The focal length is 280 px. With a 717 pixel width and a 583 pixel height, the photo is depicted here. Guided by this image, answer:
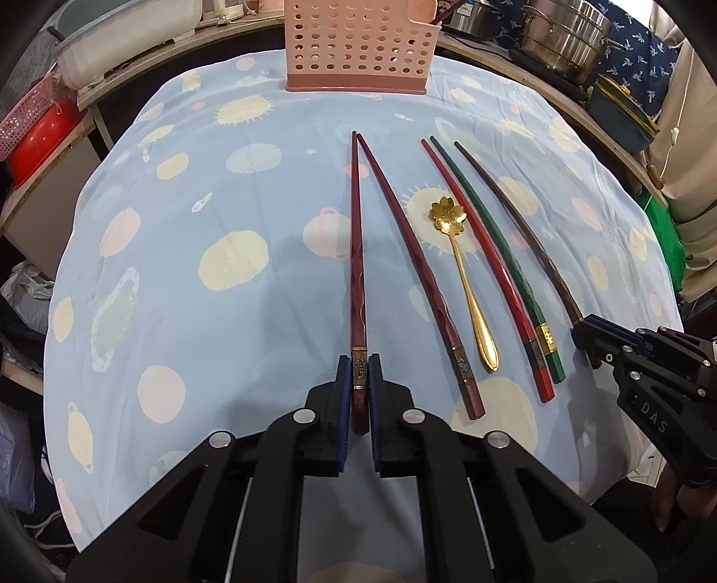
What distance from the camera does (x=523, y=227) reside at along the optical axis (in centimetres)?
19.3

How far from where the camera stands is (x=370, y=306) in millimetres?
148

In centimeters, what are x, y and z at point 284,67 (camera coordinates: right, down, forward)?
(-11.3, -34.0, 30.5)

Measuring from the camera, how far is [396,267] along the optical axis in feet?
0.532

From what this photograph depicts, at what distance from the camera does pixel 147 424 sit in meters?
0.100

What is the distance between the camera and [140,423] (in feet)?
0.324

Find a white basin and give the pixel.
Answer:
(125, 39)

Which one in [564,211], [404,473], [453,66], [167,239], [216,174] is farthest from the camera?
[453,66]

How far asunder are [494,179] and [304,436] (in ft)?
0.823

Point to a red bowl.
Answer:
[39,134]

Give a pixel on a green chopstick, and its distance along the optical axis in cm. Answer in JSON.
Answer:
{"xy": [512, 263], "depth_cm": 17.1}

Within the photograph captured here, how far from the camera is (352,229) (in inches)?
6.82

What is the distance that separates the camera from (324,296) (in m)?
0.149

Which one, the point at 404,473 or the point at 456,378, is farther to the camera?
the point at 456,378

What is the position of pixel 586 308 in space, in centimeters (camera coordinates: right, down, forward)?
(17.9, 1.4, 16.3)

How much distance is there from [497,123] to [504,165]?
8.8cm

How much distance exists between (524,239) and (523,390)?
0.119 meters

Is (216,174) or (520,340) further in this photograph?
(216,174)

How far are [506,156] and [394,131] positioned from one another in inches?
4.97

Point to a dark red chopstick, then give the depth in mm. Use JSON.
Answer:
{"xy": [356, 251], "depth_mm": 164}

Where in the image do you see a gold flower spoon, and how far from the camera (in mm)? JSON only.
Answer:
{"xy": [465, 277], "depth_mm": 164}

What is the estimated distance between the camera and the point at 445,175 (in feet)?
0.684
